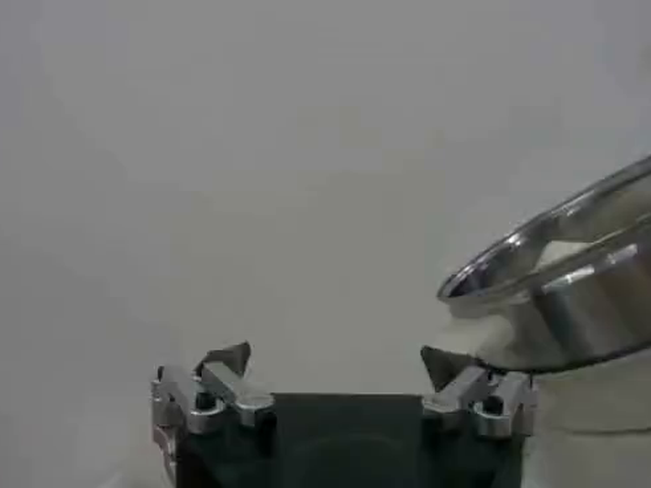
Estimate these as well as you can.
How far off is the steamer at (617, 273) from whoever took this picture? A rough figure will do.
Answer: about 28 cm
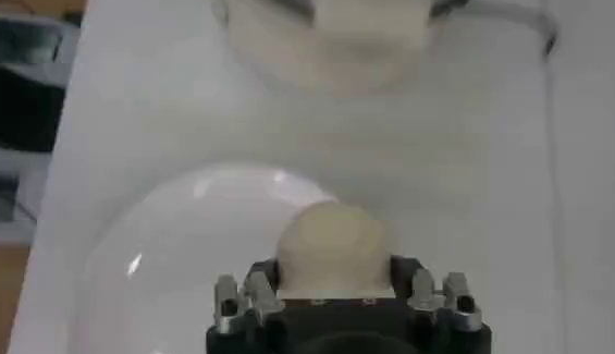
How far off is the surface at (212, 243) from whoever took this picture? A rough figure will do.
Answer: about 37 cm
